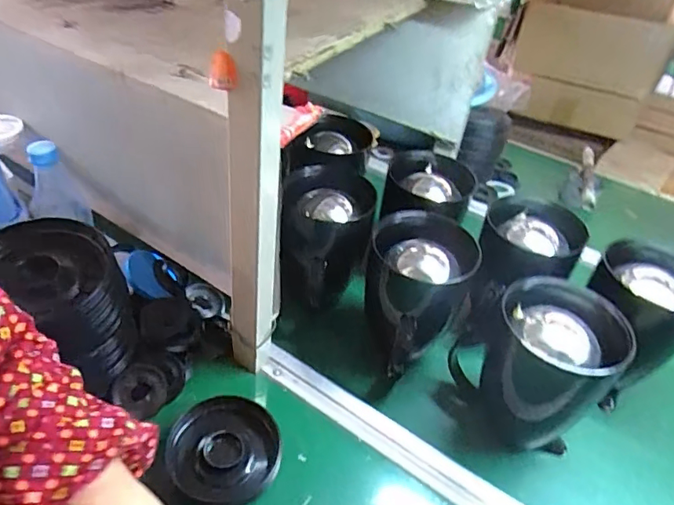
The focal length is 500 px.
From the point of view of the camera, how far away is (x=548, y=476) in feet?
1.987

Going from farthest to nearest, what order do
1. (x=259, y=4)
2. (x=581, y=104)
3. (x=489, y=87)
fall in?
(x=581, y=104) → (x=489, y=87) → (x=259, y=4)

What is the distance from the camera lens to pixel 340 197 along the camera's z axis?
27.07 inches

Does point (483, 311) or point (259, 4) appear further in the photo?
point (483, 311)

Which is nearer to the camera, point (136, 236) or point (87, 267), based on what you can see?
point (87, 267)

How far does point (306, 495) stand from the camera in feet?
1.789

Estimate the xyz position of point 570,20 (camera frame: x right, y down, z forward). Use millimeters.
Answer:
(675, -672, 1462)

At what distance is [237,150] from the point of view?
1.729 feet

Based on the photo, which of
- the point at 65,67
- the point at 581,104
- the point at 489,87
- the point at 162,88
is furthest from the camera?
the point at 581,104

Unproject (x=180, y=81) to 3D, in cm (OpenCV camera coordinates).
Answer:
(-17.5, -19.0, 55.2)

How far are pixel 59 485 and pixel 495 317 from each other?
526mm

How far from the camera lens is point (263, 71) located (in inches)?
15.90

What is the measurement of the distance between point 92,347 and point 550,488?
1.781 ft

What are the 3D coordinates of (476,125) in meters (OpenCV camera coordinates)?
(0.277, -0.254, 1.004)

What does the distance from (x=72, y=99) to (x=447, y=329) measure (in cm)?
58.4

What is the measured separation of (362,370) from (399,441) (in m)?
0.122

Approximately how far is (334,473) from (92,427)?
1.031 ft

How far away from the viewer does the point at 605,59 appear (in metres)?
1.484

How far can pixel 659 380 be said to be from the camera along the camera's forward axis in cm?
72.1

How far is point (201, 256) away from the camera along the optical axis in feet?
2.254

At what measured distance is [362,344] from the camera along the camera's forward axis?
71.0 cm

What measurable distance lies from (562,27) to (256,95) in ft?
4.468
